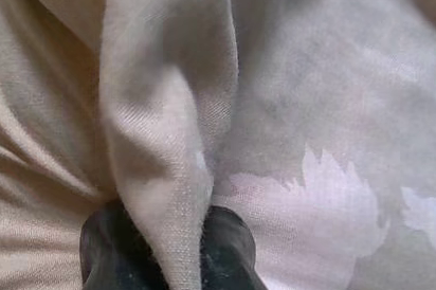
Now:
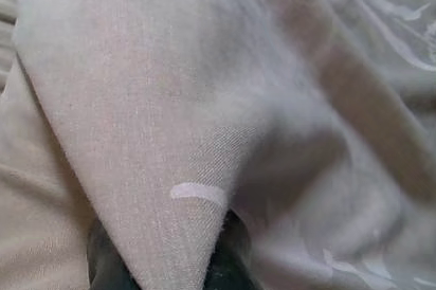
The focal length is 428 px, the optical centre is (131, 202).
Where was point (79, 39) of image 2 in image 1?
out of view
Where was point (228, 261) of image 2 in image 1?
on the gripper
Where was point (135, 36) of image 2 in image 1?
out of view
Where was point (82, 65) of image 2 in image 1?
out of view
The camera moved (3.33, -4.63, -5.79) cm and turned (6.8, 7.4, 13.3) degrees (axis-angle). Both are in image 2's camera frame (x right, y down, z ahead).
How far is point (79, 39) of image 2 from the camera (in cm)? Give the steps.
Match in image 1: out of view, so can't triangulate
Estimated depth: about 11.4 cm
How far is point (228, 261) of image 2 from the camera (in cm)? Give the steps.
Match in image 1: it moves with the camera, so can't triangulate
Estimated depth: about 6.5 cm
